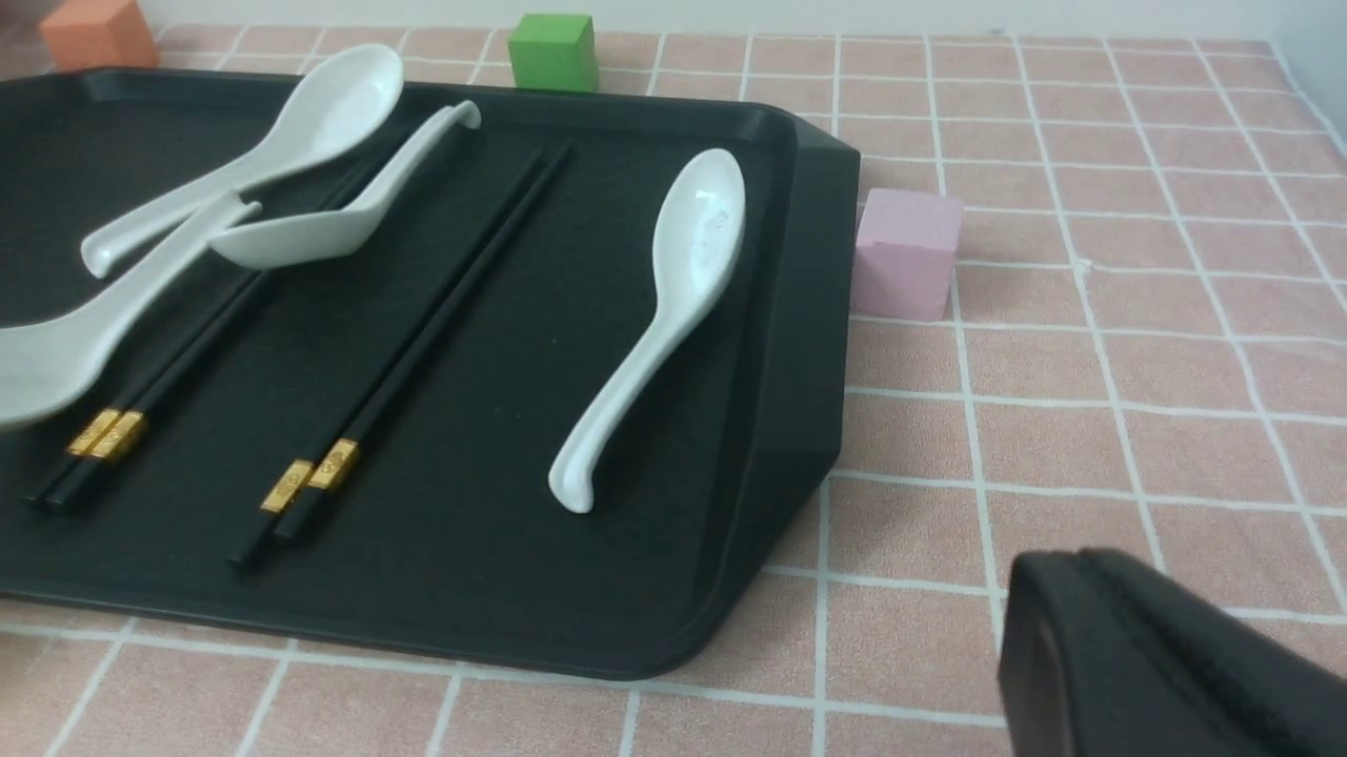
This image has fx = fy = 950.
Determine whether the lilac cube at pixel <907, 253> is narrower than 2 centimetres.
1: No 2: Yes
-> 1
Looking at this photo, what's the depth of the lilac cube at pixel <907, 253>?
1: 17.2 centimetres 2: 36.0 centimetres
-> 2
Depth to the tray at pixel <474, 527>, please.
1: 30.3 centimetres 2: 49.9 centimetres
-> 1
